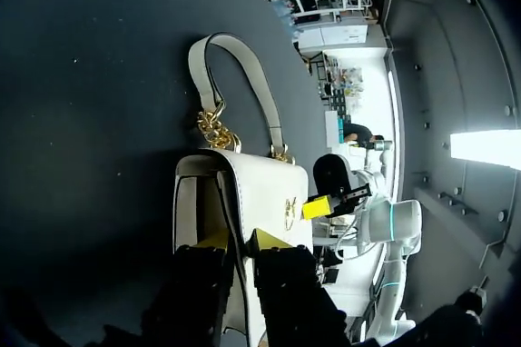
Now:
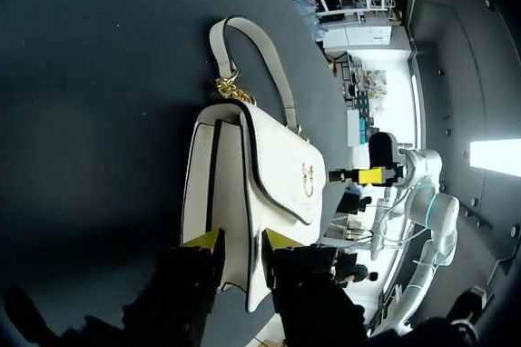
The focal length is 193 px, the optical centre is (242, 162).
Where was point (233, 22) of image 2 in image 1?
[216, 40]
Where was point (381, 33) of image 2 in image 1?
[357, 31]
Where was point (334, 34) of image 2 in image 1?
[309, 34]
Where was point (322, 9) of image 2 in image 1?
[298, 10]
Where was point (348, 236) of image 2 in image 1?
[333, 233]
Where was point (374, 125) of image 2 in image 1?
[351, 122]
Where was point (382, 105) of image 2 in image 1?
[359, 102]
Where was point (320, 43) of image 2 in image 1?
[296, 44]
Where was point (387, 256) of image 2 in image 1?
[373, 249]
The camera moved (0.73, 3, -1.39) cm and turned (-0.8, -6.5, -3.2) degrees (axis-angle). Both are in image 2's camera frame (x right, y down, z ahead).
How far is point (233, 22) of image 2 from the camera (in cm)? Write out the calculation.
Same point in image 1: (216, 40)
Lens distortion: too large to triangulate
Depth by eye: about 15.2 cm
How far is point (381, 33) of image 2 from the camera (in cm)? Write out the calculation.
Same point in image 1: (357, 31)
Lens distortion: too large to triangulate
Depth by eye: about 275.4 cm
